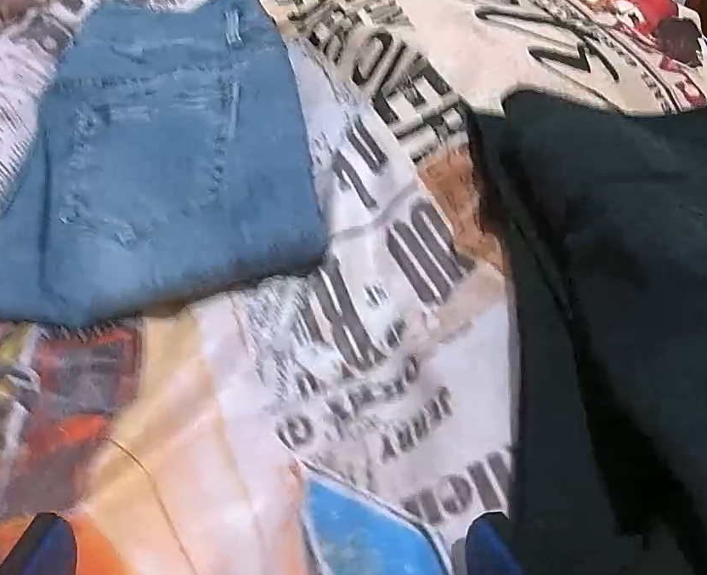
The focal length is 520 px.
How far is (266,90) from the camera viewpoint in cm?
32.4

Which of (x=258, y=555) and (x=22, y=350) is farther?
(x=22, y=350)

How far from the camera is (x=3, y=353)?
22.5cm

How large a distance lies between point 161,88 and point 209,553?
30.7 centimetres

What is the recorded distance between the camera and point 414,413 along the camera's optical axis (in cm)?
17.2

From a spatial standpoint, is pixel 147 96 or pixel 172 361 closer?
pixel 172 361

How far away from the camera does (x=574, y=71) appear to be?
28.2 cm

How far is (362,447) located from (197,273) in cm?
12.8

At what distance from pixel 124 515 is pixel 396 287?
0.509 feet

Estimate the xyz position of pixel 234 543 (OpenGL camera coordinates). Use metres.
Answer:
(-0.041, -0.089, -0.164)

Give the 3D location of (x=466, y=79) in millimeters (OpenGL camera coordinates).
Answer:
(63, 112, -260)

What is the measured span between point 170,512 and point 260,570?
5.1 cm

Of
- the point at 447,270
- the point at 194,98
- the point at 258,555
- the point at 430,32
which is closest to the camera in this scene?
the point at 258,555

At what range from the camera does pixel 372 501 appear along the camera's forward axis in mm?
149

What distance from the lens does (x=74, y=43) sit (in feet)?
1.16

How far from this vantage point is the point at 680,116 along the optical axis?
220 millimetres

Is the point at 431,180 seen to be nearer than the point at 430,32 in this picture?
Yes

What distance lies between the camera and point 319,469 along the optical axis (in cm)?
17.6

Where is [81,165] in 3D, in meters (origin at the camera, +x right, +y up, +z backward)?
(-0.173, 0.087, -0.304)

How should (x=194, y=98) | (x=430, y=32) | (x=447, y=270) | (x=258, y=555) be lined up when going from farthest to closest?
(x=194, y=98) > (x=430, y=32) > (x=447, y=270) > (x=258, y=555)

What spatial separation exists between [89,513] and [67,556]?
0.375 feet

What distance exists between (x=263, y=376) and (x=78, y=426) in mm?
95

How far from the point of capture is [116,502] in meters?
0.19
